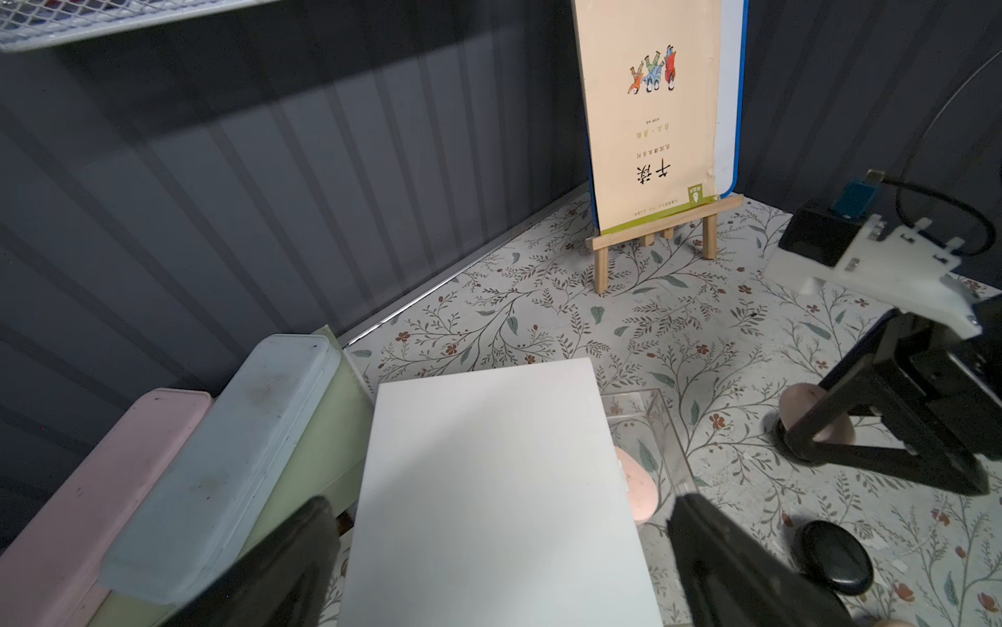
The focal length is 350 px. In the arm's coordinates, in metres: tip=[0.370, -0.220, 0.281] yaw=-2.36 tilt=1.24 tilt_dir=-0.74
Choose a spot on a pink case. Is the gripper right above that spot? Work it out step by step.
Pink case: pixel (88, 521)
Going straight down, the gripper lands at: (532, 590)
Error right in the picture ≈ -0.327 m
Error up in the picture ≈ 0.047 m
Picture right, in the arm's axes = (cos(yaw), sin(yaw)) = (cos(-2.36), sin(-2.36)) = (-0.710, -0.704)
Picture up, in the arm's axes = (-sin(yaw), cos(yaw)) = (0.704, -0.710)
Move = error right × picture right + error up × picture up = -0.327 × (-0.710, -0.704) + 0.047 × (0.704, -0.710) = (0.265, 0.197) m
Target = tip + move = (0.370, -0.220) + (0.265, 0.197) = (0.635, -0.023) m
Length of the move = √(0.265² + 0.197²) = 0.330 m
Lined up (within 0.02 m)? 0.330 ≥ 0.02, so no
